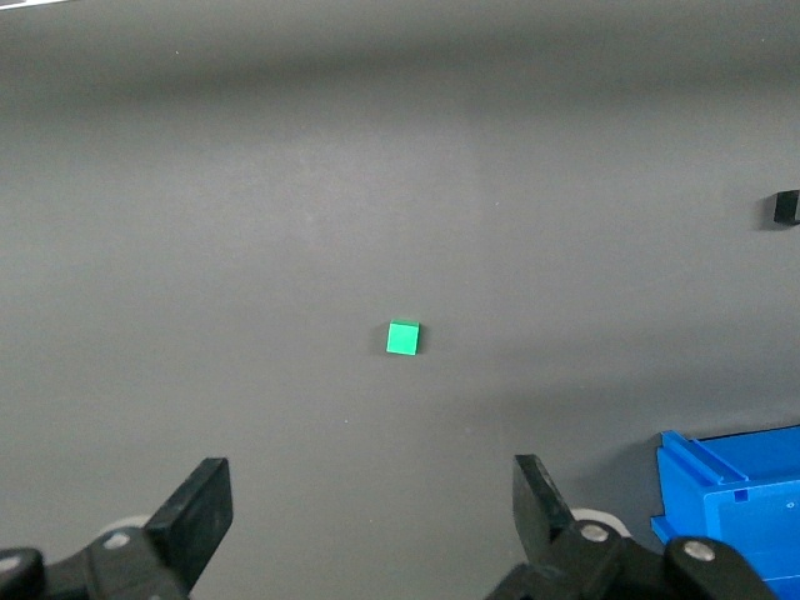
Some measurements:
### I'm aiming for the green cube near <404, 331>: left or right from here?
My answer: right.

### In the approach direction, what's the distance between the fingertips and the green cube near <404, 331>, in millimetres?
I'd say 442 mm.

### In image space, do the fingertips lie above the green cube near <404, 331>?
No.

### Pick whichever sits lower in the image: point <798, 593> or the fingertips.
Point <798, 593> is lower in the image.

